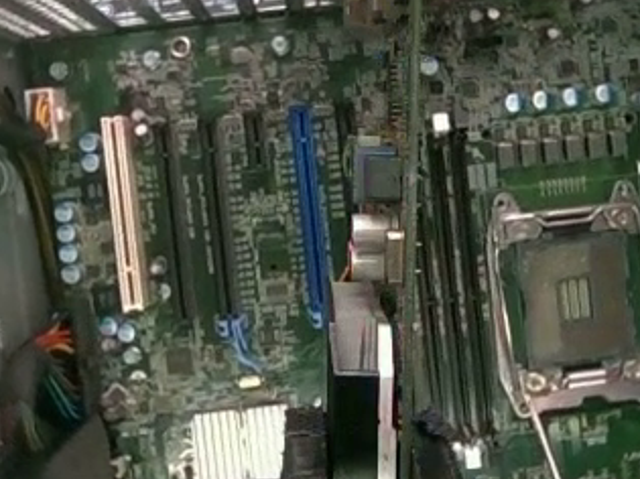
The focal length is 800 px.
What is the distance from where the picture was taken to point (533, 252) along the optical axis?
0.363 m

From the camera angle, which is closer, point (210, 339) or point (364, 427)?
point (364, 427)

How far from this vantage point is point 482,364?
0.366 metres

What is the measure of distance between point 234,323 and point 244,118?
91 millimetres

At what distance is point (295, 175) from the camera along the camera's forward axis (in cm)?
35.3

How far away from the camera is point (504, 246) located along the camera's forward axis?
1.189ft

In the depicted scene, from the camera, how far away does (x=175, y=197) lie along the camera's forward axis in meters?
0.357

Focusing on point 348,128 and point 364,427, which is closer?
point 364,427

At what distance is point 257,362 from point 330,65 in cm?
13.8

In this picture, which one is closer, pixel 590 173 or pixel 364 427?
pixel 364 427

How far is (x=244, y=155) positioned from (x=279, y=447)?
132mm

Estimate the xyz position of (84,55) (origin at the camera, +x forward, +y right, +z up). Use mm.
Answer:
(355, -106, 83)

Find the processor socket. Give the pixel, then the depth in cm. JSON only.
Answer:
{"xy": [573, 297], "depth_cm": 36.5}

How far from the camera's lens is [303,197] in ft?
1.156

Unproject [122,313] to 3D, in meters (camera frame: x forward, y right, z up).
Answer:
(0.361, -0.088, -0.033)

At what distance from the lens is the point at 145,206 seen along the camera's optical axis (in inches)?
14.14

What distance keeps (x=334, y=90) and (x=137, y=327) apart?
13.8cm

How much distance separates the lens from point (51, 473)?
285mm
